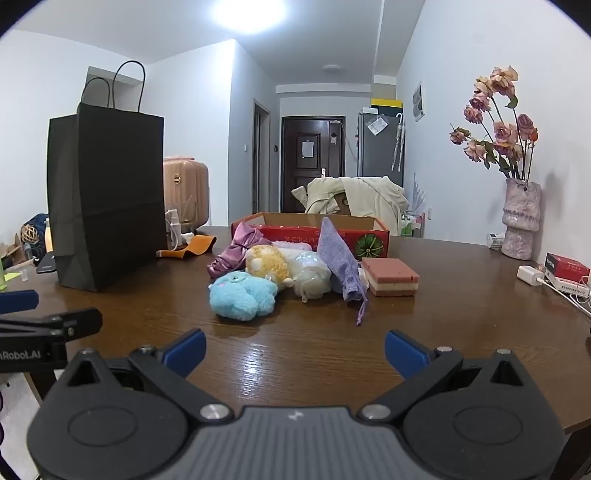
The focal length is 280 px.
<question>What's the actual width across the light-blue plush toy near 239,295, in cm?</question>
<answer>9 cm</answer>
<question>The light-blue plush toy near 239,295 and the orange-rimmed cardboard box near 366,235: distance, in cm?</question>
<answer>30 cm</answer>
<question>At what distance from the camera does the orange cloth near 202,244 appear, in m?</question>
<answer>0.62 m</answer>
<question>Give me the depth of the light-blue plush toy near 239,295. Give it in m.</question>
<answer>0.32 m</answer>
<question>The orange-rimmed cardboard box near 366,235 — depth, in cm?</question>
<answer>52 cm</answer>
